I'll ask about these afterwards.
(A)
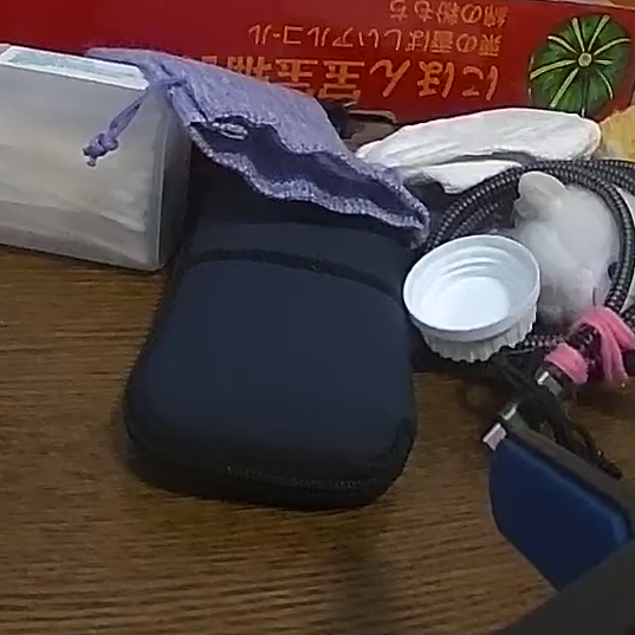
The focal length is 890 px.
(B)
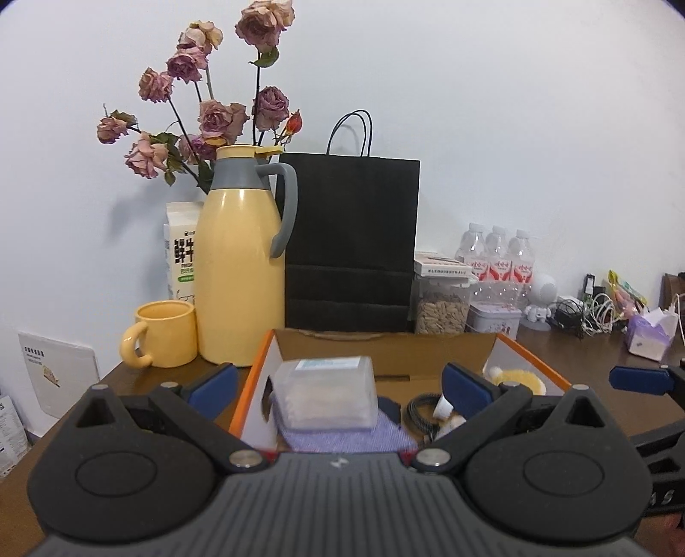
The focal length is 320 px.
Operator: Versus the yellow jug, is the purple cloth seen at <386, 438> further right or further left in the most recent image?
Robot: right
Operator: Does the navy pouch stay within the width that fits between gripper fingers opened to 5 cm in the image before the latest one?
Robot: no
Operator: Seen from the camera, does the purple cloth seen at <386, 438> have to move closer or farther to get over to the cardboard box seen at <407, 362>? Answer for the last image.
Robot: farther
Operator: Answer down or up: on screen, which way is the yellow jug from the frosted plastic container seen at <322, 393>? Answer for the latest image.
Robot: up
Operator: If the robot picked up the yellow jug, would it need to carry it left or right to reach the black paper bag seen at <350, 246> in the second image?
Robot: right
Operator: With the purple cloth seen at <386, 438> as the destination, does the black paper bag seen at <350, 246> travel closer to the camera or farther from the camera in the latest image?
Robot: closer
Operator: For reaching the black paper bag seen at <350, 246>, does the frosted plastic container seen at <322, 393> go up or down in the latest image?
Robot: up
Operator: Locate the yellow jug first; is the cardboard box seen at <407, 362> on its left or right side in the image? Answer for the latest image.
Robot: right
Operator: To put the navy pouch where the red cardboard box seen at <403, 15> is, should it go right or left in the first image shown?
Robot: right
